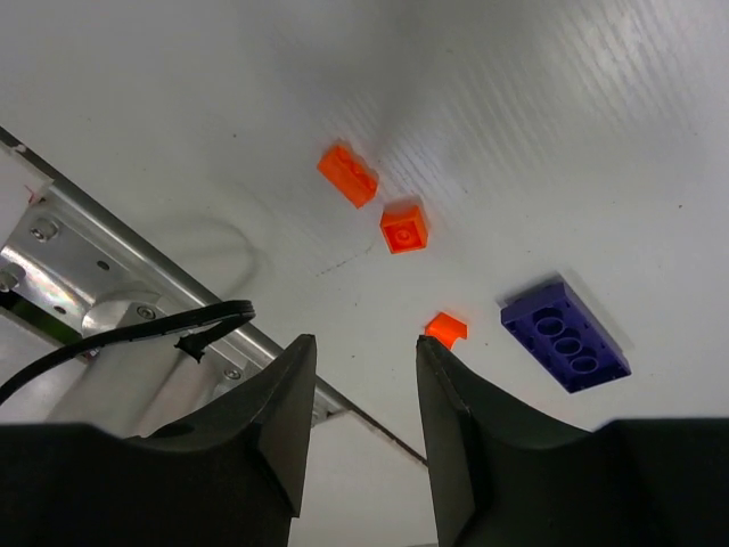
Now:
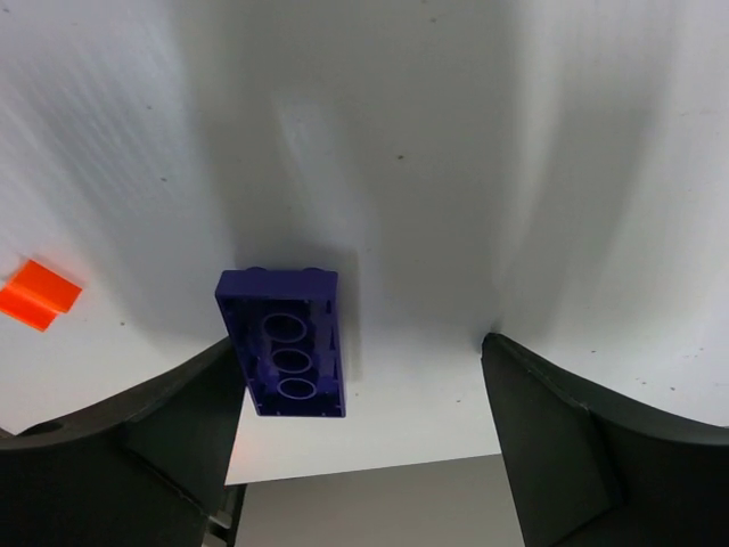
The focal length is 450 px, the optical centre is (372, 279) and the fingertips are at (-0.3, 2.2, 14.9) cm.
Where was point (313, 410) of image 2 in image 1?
[605, 376]
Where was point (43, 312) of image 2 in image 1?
[447, 341]
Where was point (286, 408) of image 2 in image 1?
[586, 382]
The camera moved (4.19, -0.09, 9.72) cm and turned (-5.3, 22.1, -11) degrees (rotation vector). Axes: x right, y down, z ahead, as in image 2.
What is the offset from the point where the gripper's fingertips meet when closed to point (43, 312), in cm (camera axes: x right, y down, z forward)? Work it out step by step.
Same point in image 1: (447, 341)
Lens distortion: small
Corrected for the turn = (447, 341) rotated by (5.3, -22.1, 11) degrees = (263, 296)
Disparity in x = 263 - 43 = 220 px
Pixels from centre = 263 - 372 = -109 px
Depth = (focal length × move right - pixels from centre × move ahead) / disparity = (450 × 4.19 - (-109) × 9.72) / 220 = (1885.5 - (-1059.48)) / 220 = 2944.98 / 220 = 13.4 cm
Right of the camera = (x - centre x) × depth / focal length = (43 - 372) × 13.4 / 450 = -9.8 cm
Down from the camera = (y - centre y) × depth / focal length = (312 - 279) × 13.4 / 450 = 1.0 cm
Offset = (right, down, depth) - fingertips = (-9.8, 1.0, 13.4) - (-0.3, 2.2, 14.9) = (-9.5, -1.2, -1.5) cm
If I closed now, would that point be between the fingertips? no
